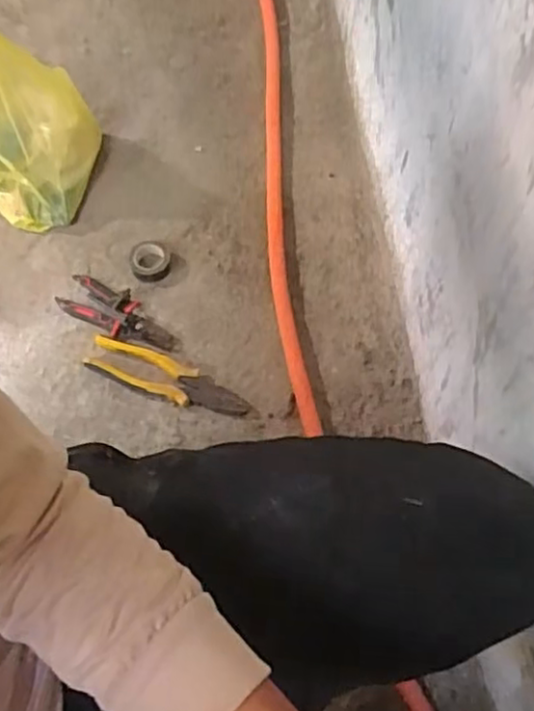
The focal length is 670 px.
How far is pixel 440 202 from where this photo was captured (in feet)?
2.24

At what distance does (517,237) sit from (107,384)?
0.54 m

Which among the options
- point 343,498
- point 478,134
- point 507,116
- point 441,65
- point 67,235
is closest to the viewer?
point 343,498

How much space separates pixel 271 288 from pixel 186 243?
5.62 inches

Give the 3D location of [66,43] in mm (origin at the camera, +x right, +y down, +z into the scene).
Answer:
(-334, -517, 1141)

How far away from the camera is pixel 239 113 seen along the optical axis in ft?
3.49

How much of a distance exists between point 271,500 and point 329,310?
1.665 feet

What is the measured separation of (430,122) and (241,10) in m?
0.68

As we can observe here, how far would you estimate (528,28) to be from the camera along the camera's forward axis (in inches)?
18.48

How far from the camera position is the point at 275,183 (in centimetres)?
101.0

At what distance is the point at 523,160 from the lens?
48.5 centimetres

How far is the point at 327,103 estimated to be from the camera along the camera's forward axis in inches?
42.53

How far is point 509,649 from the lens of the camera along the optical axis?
0.59 metres

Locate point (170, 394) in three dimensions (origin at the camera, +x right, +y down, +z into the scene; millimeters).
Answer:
(-122, 50, 837)

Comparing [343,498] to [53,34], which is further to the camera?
[53,34]

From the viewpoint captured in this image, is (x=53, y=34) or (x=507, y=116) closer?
(x=507, y=116)

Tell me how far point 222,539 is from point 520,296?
0.947 ft

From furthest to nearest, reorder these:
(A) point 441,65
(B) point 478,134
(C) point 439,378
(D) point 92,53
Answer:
(D) point 92,53 > (C) point 439,378 > (A) point 441,65 > (B) point 478,134

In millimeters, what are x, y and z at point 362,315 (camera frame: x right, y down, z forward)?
(126, -51, 896)

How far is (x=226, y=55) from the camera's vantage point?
43.68 inches

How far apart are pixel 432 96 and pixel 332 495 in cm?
43.8

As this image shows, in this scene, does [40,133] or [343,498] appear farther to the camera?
[40,133]

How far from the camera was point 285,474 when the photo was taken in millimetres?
447
